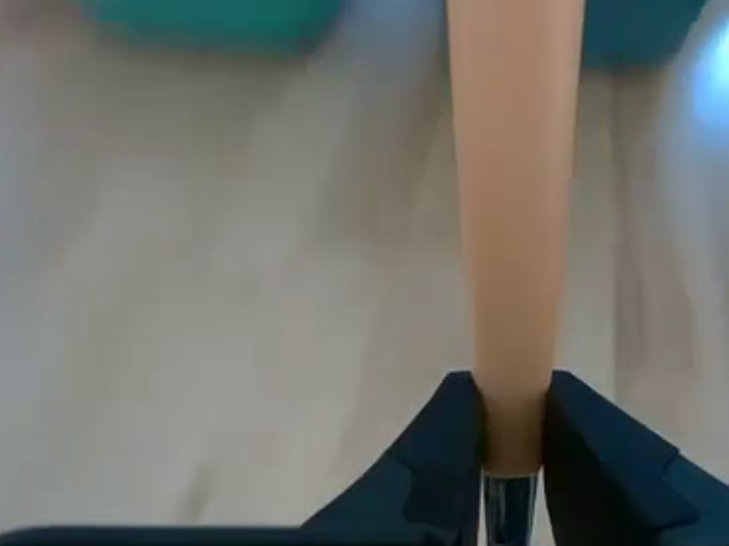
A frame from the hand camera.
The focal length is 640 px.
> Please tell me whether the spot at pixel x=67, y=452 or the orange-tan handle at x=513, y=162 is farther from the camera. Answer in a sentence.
Of the spot at pixel x=67, y=452 and the orange-tan handle at x=513, y=162, the one farther from the camera is the spot at pixel x=67, y=452.
